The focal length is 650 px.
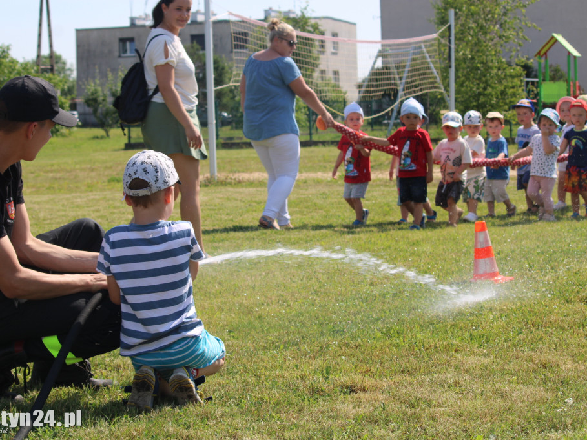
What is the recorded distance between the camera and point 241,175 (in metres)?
15.1

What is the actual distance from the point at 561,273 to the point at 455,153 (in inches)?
149

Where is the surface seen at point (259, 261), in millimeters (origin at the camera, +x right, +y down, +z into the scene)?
(-327, 398, 6213)

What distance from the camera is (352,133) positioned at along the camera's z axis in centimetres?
847

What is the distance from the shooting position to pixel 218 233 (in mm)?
7971

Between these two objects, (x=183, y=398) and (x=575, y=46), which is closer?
(x=183, y=398)

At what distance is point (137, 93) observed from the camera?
5769 millimetres

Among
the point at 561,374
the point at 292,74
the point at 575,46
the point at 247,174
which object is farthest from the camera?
the point at 575,46

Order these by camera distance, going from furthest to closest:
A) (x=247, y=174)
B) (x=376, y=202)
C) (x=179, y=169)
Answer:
(x=247, y=174)
(x=376, y=202)
(x=179, y=169)

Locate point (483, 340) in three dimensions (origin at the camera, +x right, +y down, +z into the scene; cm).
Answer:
(108, 69, 372)

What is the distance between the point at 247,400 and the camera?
3.05 m

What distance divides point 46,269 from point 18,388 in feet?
2.07

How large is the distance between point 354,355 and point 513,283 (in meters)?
1.90

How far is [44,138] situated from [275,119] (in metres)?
4.91

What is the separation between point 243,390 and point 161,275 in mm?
723

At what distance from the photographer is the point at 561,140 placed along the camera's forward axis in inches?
366

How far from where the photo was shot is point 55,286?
10.2 feet

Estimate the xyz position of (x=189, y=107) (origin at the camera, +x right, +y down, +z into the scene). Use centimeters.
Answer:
(-94, -102, 590)

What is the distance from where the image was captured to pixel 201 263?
6.19 meters

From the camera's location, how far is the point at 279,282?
529cm

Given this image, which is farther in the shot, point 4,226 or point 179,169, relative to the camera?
point 179,169

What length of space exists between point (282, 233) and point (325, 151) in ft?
61.9

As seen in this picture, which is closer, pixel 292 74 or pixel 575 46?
pixel 292 74
